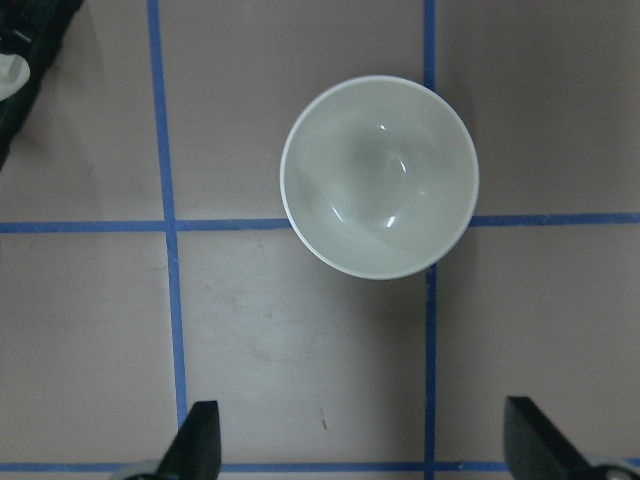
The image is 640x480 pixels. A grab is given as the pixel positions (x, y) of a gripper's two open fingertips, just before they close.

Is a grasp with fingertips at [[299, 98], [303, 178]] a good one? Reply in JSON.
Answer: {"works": false, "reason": "slips"}

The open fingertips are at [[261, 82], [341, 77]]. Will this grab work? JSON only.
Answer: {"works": false, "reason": "finger_hits_object"}

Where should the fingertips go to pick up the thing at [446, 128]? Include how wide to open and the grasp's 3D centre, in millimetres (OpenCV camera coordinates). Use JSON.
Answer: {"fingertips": [[262, 138], [341, 139]], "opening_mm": 64, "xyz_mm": [-17, -83, 373]}

